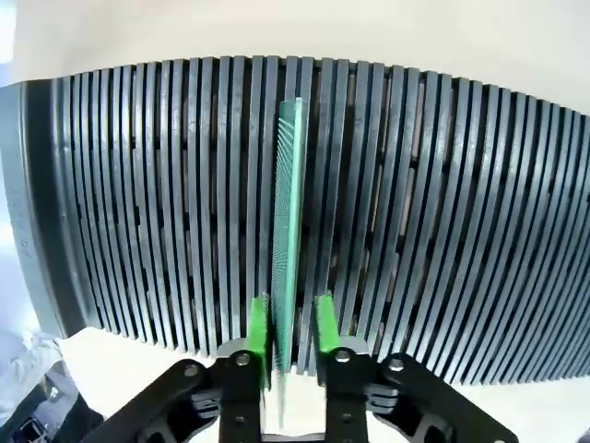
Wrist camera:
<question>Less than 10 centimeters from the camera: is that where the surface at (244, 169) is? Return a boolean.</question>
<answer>false</answer>
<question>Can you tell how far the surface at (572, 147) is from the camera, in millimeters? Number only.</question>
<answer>129</answer>
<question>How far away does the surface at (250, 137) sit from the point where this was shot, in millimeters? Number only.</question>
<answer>152</answer>
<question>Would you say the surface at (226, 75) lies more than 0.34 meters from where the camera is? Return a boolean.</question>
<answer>false</answer>
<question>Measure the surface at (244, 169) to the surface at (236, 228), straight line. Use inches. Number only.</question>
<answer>1.2</answer>
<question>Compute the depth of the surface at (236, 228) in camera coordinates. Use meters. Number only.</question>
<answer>0.169</answer>
